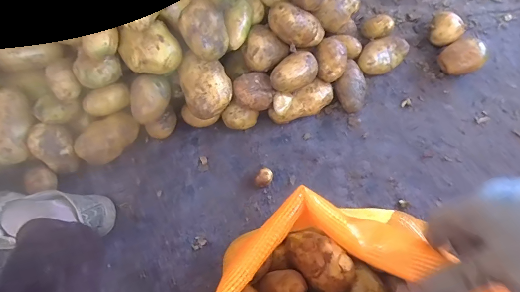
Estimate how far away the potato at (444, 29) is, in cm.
63.6
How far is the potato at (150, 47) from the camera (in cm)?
49.8
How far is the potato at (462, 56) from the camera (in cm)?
61.1
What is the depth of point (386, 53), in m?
0.603
